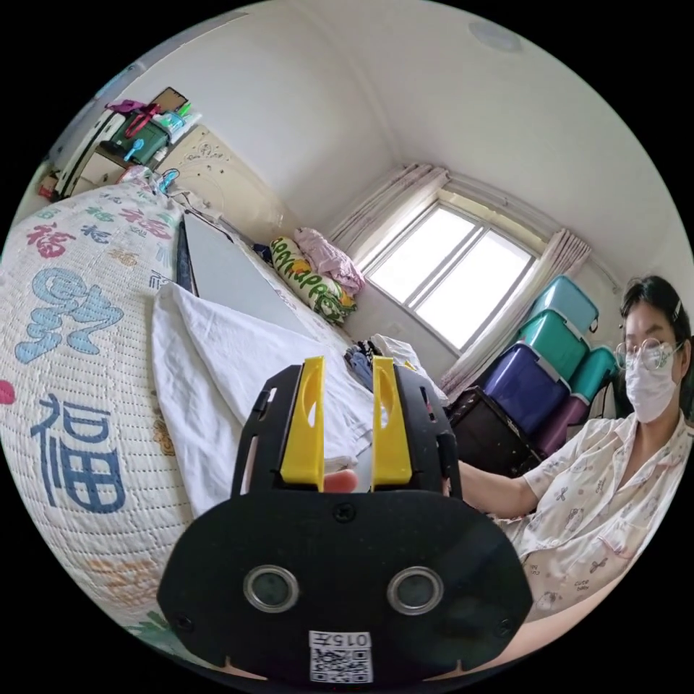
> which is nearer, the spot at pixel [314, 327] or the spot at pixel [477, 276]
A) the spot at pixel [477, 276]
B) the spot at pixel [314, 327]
B
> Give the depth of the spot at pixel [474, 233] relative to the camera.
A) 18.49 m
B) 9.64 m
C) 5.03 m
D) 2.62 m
D
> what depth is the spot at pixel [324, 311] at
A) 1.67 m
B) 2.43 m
B
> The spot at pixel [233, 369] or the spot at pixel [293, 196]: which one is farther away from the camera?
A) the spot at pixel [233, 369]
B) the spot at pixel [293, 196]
B
